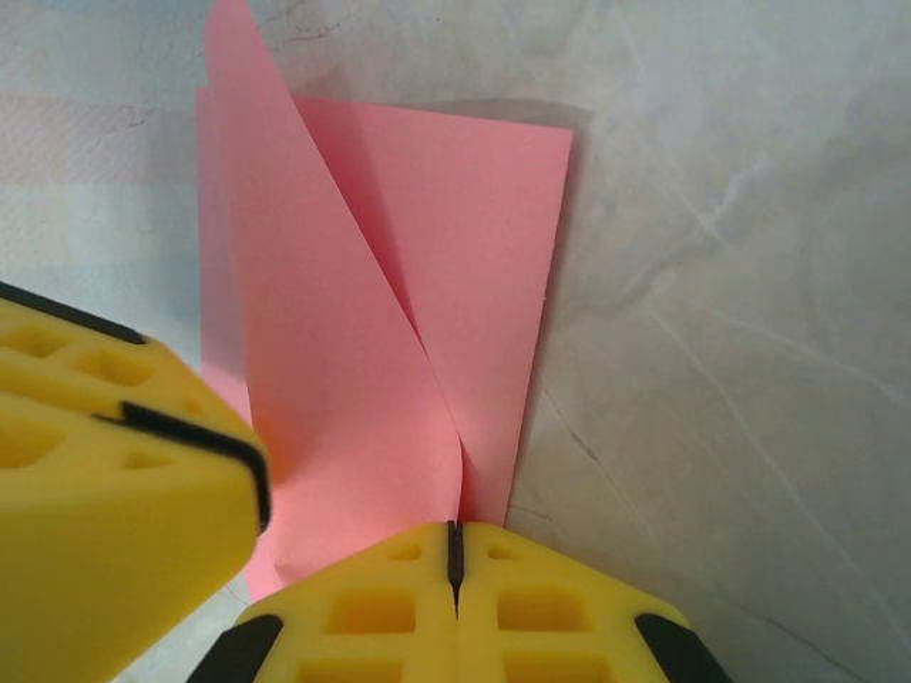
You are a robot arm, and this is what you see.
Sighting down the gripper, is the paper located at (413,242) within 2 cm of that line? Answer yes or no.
No

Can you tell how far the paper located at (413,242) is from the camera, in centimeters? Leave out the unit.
8.7

